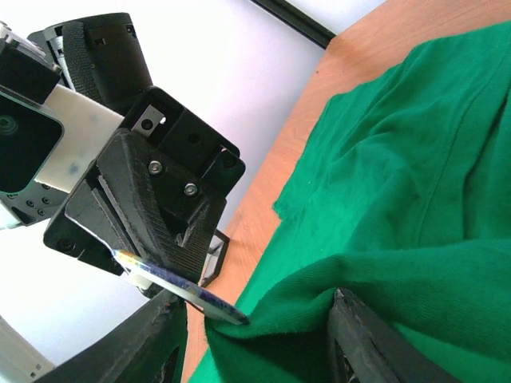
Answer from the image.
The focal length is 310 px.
Q1. Shifting my gaze from the brooch to the clothing in this shot, do my eyes move right or left?
A1. Right

Q2. After swapping the clothing with the brooch, is the brooch on the left or right side of the clothing, as seen by the camera?
A2. Right

Q3. Suppose a laser rangefinder on the camera measures both. Which reflection returns sooner, the brooch or the clothing?
A3. The brooch

Q4. Suppose a depth-based mist overlay is applied to the picture. Which of the brooch or the clothing would be hidden more by the mist?
A4. The clothing

